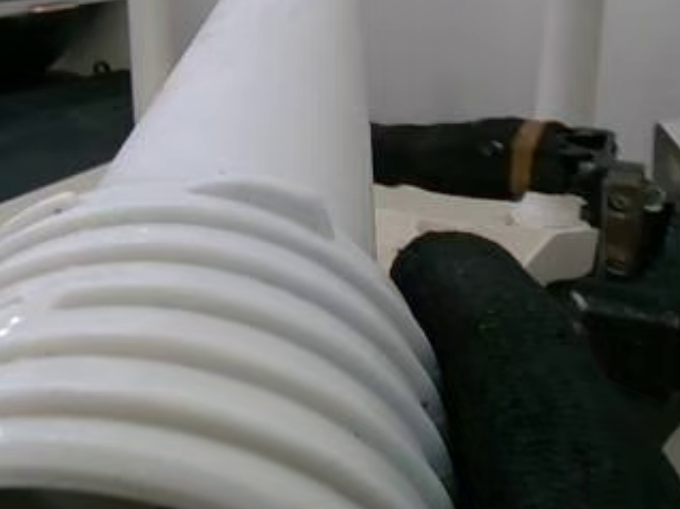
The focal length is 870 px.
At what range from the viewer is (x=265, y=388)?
0.072 m

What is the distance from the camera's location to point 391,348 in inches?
2.96

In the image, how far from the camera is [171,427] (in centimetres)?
6.8

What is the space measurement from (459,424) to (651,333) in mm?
193

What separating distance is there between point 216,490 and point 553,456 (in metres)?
0.027

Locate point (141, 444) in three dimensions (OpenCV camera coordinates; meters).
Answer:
(-0.015, 0.014, 0.066)

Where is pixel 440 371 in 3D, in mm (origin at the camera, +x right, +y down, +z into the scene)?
(9, 10, 78)

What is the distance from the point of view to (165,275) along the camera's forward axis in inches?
2.99

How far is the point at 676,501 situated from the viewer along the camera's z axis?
0.071 metres

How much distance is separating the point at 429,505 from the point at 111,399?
2.7 centimetres

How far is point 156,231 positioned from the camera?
0.252 ft

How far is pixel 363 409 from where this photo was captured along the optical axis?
7.3 cm

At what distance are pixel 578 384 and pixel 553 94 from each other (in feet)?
1.833

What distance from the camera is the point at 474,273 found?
0.288ft

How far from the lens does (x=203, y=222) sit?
7.7 centimetres

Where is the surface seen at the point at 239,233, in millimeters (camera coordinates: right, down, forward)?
(-9, -2, 76)

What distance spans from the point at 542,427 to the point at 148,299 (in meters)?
0.035

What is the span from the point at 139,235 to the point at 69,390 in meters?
0.016
